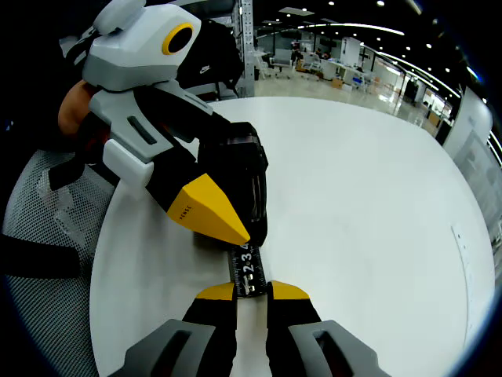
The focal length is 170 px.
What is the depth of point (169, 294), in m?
0.118
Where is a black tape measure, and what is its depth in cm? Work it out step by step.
Location: (245, 259)
Opposite edges: (230, 274), (262, 267)
Size in pixels = √((262 - 230)² + (274 - 267)²) = 33 px
Physical size ≈ 2.4 cm
Depth = focal length × physical size / size in pixels = 170 × 2.4 / 33 = 12.4 cm
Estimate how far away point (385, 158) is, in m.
0.224
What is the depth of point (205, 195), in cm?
8.6
